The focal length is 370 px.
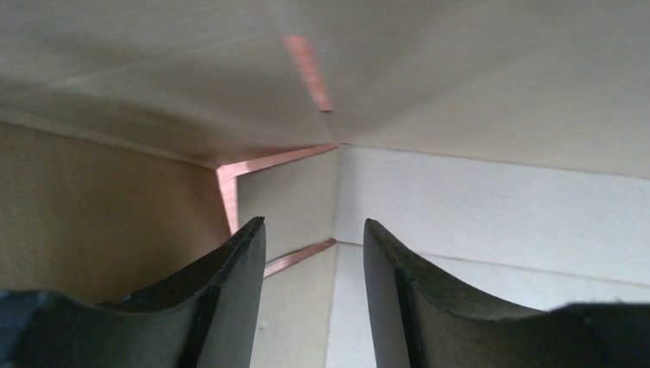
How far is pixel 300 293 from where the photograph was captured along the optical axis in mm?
212

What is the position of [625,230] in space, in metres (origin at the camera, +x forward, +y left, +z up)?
(0.194, -0.156, -0.024)

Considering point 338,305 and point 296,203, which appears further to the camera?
point 338,305

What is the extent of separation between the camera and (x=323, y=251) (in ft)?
0.71

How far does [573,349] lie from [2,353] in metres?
0.05

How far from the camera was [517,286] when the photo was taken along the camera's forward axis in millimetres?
206

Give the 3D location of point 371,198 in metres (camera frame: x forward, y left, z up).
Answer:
(0.210, -0.026, -0.008)

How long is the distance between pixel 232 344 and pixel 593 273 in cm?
20.0

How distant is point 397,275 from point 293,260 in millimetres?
123

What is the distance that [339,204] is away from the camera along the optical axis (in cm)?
21.3

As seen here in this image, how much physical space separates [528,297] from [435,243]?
0.06 m

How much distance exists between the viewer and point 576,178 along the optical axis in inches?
7.60

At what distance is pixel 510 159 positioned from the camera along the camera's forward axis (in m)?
0.19

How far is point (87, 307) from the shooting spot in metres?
0.04

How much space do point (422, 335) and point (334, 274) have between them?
6.15 inches

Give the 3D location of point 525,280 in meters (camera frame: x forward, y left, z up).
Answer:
(0.205, -0.111, -0.053)

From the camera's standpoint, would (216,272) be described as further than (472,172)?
No

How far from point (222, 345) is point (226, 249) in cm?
3.1

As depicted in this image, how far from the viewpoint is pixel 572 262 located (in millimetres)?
200

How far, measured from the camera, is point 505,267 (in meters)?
0.20

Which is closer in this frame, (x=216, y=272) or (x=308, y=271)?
(x=216, y=272)
